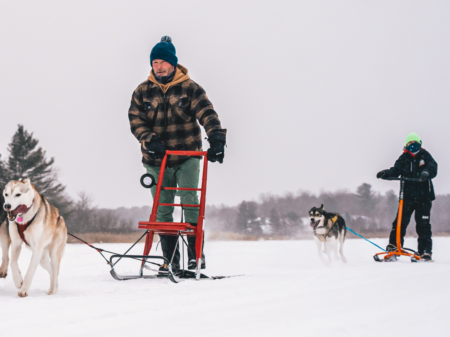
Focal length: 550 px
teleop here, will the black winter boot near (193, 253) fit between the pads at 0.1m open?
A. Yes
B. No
B. No
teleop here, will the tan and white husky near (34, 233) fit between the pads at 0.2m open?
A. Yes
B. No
B. No
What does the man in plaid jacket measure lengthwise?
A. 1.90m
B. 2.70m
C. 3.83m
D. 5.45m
A. 1.90m
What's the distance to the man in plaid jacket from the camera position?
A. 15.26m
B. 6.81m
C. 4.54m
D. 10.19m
C. 4.54m
